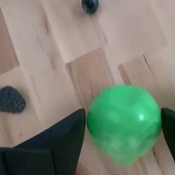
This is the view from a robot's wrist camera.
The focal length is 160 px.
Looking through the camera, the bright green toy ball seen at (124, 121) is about 9 centimeters away.
